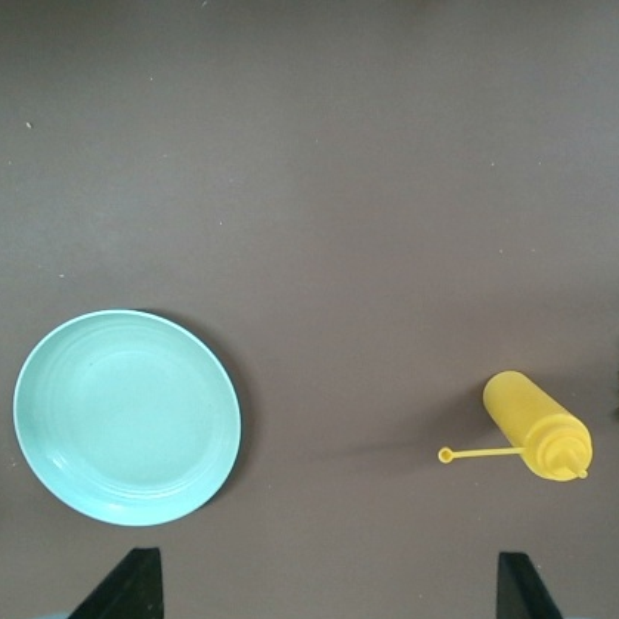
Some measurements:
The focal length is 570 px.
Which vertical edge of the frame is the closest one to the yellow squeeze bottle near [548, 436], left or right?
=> right
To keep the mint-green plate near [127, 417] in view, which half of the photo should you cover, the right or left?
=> right
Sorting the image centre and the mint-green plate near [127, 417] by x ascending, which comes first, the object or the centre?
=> the object
